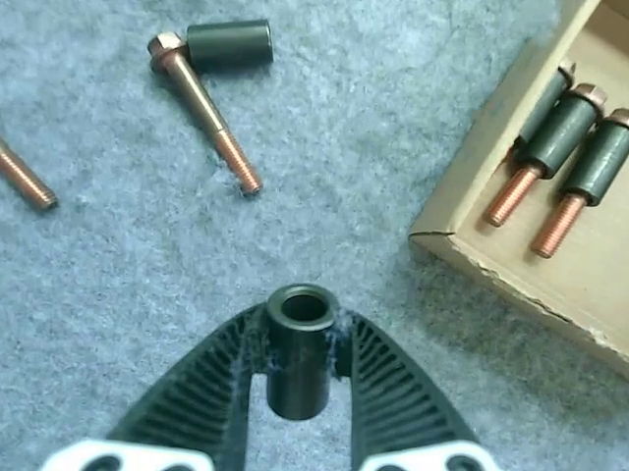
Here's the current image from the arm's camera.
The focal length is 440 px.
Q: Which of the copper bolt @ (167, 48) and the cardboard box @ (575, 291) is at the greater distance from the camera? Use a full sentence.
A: Depth comparison of the copper bolt @ (167, 48) and the cardboard box @ (575, 291): the farther is the cardboard box.
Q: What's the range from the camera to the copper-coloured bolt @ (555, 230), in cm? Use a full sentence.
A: The camera is separated from the copper-coloured bolt @ (555, 230) by 19.9 cm.
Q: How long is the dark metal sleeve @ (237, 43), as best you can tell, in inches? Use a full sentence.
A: The estimated length of the dark metal sleeve @ (237, 43) is 1.4 in.
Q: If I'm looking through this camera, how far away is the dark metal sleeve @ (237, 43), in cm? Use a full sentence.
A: The range from the camera to the dark metal sleeve @ (237, 43) is 18.6 cm.
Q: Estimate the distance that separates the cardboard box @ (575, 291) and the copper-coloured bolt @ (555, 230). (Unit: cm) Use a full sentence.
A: In the real scene, the cardboard box @ (575, 291) and the copper-coloured bolt @ (555, 230) are separated by 3.5 cm, point to point.
